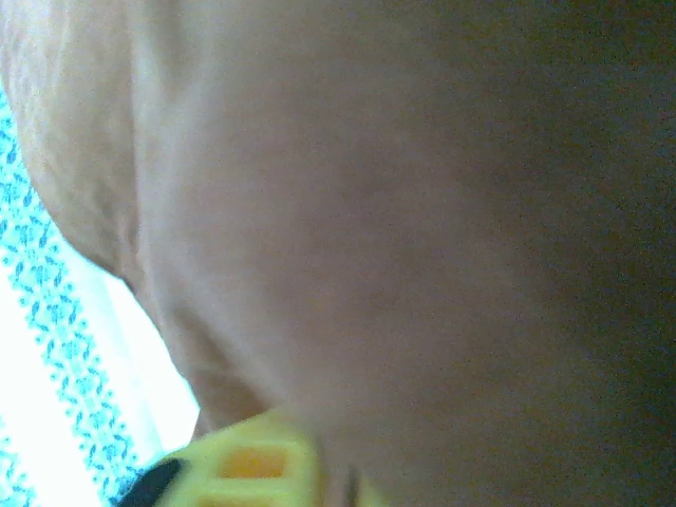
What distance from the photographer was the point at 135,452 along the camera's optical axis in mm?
676

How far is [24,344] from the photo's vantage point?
1.910ft

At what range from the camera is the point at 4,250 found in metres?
0.57

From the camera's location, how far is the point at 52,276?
600mm

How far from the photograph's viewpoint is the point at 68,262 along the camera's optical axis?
0.61m

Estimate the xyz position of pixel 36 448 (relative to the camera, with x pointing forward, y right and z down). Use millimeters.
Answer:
(593, -435, 275)

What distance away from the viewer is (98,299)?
0.64 m

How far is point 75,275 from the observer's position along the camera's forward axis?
617mm

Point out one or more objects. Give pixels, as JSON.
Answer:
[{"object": "long pants", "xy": [423, 264]}]

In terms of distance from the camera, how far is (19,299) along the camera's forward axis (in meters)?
0.58

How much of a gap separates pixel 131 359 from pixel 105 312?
0.09m

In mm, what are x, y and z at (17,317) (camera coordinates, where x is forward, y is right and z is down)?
(576, -449, 83)
